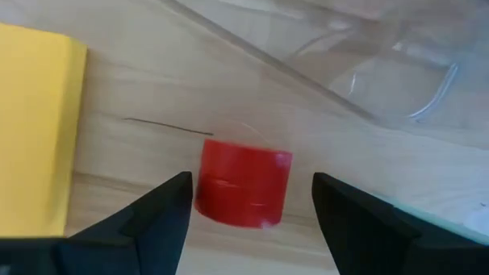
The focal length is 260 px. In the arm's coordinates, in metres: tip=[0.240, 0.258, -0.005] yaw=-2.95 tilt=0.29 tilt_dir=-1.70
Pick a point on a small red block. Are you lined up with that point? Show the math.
Small red block: at (243, 181)
Going straight down, the gripper lands at: (254, 179)
Gap right in the picture ≈ -0.008 m
Gap up in the picture ≈ 0.003 m
Picture right, in the arm's axes = (cos(yaw), sin(yaw)) = (cos(-2.95), sin(-2.95)) = (-0.982, -0.190)
Picture up, in the arm's axes = (-sin(yaw), cos(yaw)) = (0.190, -0.982)
Move = gap right * picture right + gap up * picture up = -0.008 * (-0.982, -0.190) + 0.003 * (0.190, -0.982) = (0.008, -0.001) m
Target = tip + move = (0.240, 0.258) + (0.008, -0.001) = (0.248, 0.257) m
Distance to move = sqrt(0.008^2 + (-0.001)^2) = 0.008 m
Lined up (within 0.02 m)? 0.008 < 0.02, so yes
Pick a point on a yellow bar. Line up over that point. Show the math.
Yellow bar: at (25, 130)
Going straight down, the gripper lands at: (254, 179)
Gap right in the picture ≈ -0.083 m
Gap up in the picture ≈ 0.021 m
Picture right, in the arm's axes = (cos(yaw), sin(yaw)) = (cos(-2.95), sin(-2.95)) = (-0.982, -0.190)
Picture up, in the arm's axes = (-sin(yaw), cos(yaw)) = (0.190, -0.982)
Move = gap right * picture right + gap up * picture up = -0.083 * (-0.982, -0.190) + 0.021 * (0.190, -0.982) = (0.085, -0.005) m
Target = tip + move = (0.240, 0.258) + (0.085, -0.005) = (0.325, 0.253) m
Distance to move = sqrt(0.085^2 + (-0.005)^2) = 0.085 m
Lined up to begin with (within 0.02 m)? 0.085 >= 0.02, so no
